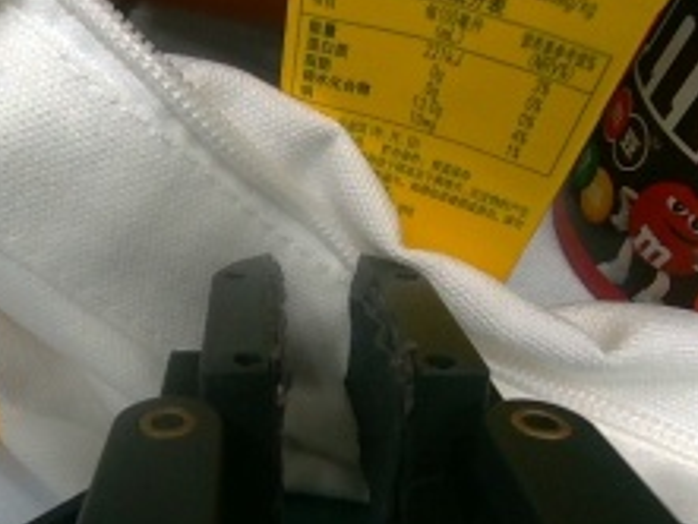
**Question:** Find the distance between the yellow box located at (478, 52) and the camera. [cm]
**Answer:** 8.9cm

**Question:** In this picture, how far from the camera is the surface at (131, 301) (cm)?
**Answer:** 9.4cm

**Question:** How far does the yellow box located at (478, 52) sit from the surface at (282, 172) (cm)?
**Answer:** 3.0cm

